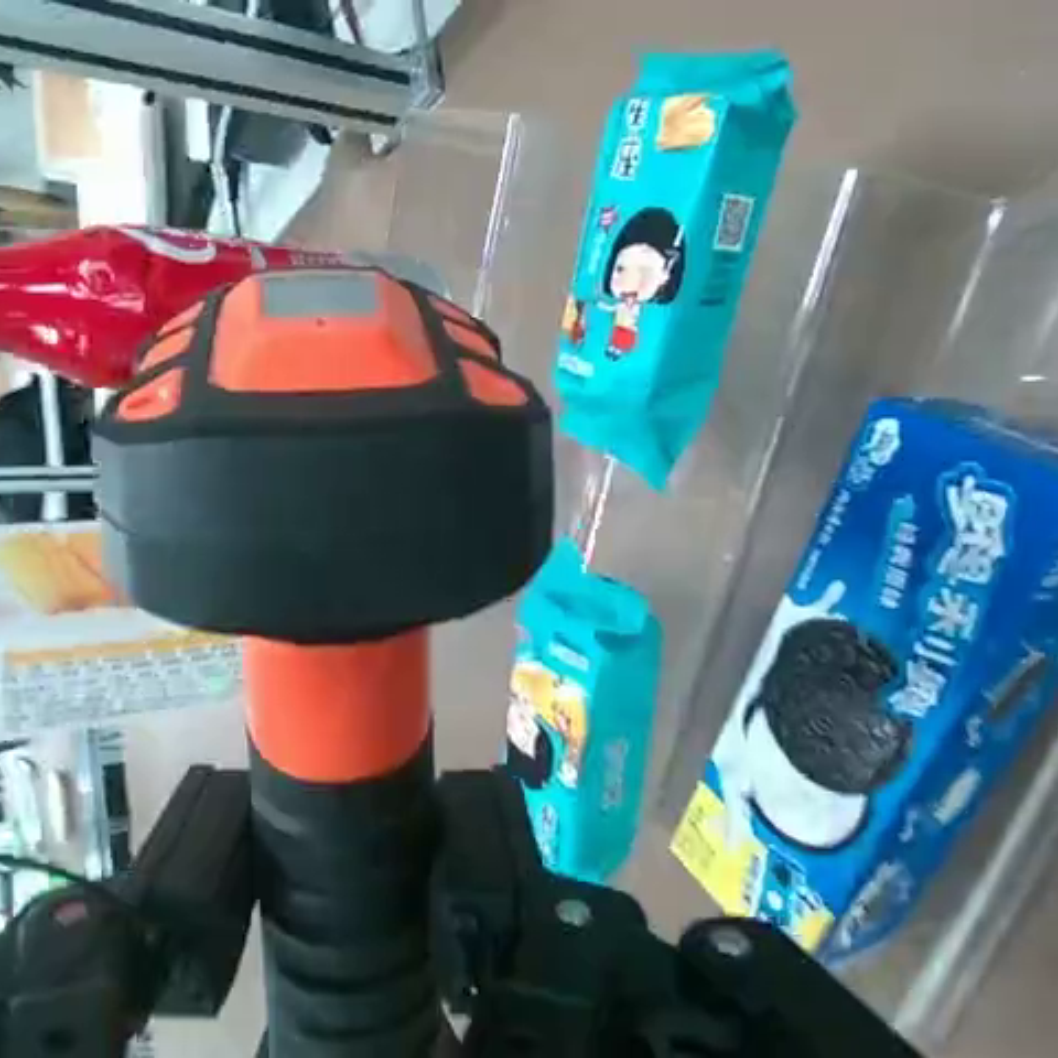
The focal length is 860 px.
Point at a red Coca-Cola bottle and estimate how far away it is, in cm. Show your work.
Pixel: (71, 303)
Edge pixels: (90, 228), (90, 384)
Size in the image = 384 - 228 = 156 px
Actual size: about 4.6 cm
Depth = focal length * actual size / size in the image = 860 * 4.6 / 156 = 25.4 cm
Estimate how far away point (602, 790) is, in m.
0.295
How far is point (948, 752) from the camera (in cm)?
23.0
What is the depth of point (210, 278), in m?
0.255
